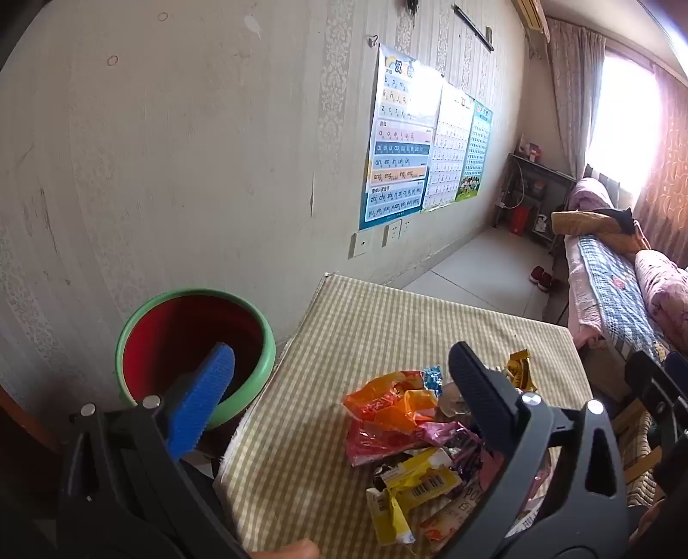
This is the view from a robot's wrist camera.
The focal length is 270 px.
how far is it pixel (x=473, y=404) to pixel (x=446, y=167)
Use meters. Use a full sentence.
Going straight from pixel (x=473, y=404) to pixel (x=446, y=167) covers 1.218m.

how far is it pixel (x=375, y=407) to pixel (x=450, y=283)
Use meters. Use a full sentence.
Going straight from pixel (x=375, y=407) to pixel (x=450, y=283) covers 1.251m.

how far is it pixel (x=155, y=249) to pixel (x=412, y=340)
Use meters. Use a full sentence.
Going straight from pixel (x=155, y=249) to pixel (x=412, y=340) covers 0.492m.

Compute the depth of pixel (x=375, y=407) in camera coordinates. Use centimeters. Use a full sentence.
Pixel (x=375, y=407) sits 23.9cm from the camera.

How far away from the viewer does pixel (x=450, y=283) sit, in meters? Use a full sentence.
Measured from the camera, pixel (x=450, y=283) is 1.359m away.

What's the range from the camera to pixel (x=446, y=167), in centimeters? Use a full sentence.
Along the camera's viewing axis, pixel (x=446, y=167) is 109.0cm out.

